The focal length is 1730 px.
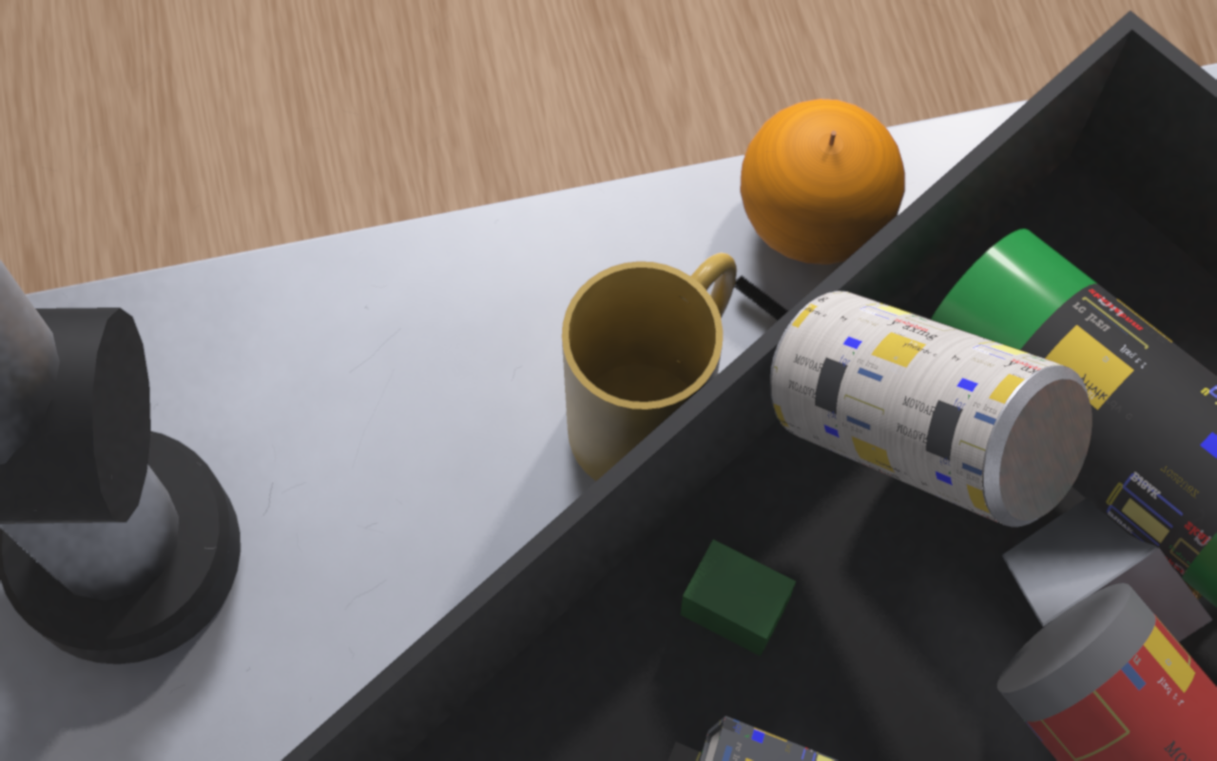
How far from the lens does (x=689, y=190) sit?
2.976ft

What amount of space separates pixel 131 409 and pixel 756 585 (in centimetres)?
28.9

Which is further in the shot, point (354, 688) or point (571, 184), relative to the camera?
point (571, 184)

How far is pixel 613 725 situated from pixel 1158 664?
0.822 feet

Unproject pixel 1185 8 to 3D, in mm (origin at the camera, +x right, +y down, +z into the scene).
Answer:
(584, -377, 1757)

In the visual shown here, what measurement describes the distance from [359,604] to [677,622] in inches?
5.93

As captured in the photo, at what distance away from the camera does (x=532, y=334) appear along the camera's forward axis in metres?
0.88

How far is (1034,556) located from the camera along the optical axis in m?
0.78

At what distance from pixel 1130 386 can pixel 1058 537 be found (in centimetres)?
8.9

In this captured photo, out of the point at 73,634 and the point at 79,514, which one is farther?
the point at 73,634

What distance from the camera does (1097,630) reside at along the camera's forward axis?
0.67 m

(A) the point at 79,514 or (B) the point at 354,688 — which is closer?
(A) the point at 79,514

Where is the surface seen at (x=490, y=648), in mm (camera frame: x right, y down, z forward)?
(-52, 118, 761)

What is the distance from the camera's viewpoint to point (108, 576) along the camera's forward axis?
0.76 meters

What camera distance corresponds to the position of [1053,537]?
0.78 meters

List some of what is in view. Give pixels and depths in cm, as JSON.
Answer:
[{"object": "mug", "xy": [639, 352], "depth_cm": 85.1}]

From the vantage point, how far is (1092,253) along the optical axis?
890mm

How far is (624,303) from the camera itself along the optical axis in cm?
79.7
